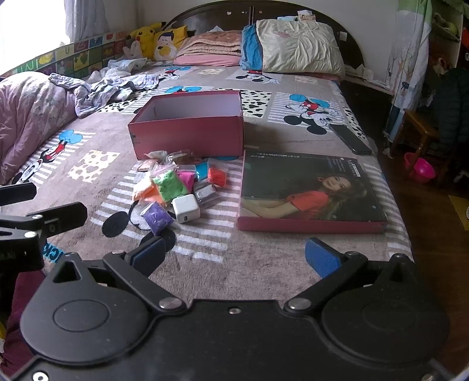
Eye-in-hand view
Teleop here, how wide is the white charger cube so I can set the jaws? Answer in a sentence.
Answer: The real-world width of the white charger cube is close to 4.4 cm.
Along the viewing direction, how far away is the pink box? Answer in a sentence.
Answer: Along the camera's viewing axis, the pink box is 47.1 cm out.
Roughly how far is the pink box at 204,122 from the white charger cube at 186,207 in the actual scene? Answer in a sentence.
Answer: The distance of the pink box at 204,122 from the white charger cube at 186,207 is about 20.2 cm.
Guess how far the white charger cube is from the lens. Answer in a sentence.
Answer: The camera sees the white charger cube at a depth of 38.4 cm.
